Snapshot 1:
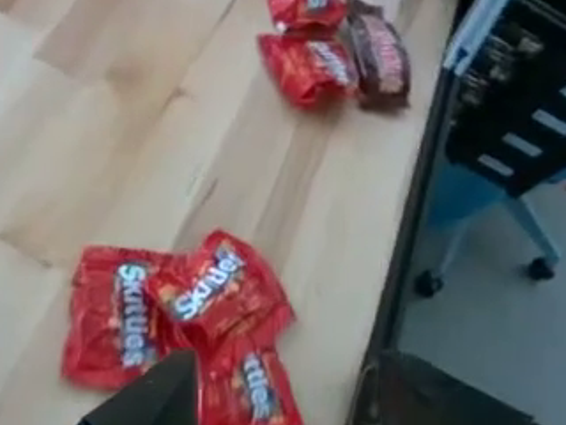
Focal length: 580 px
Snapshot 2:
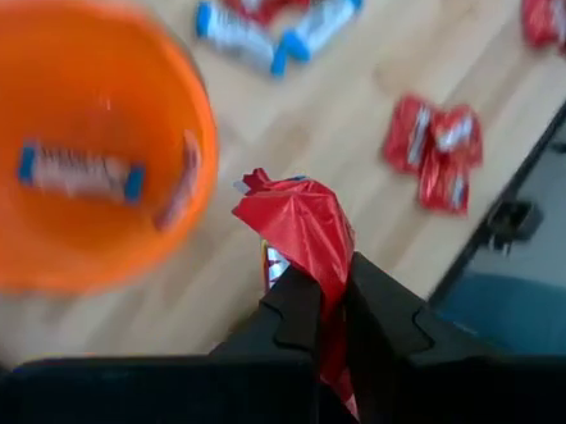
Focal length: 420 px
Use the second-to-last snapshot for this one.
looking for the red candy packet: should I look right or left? left
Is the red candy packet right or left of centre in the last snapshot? right
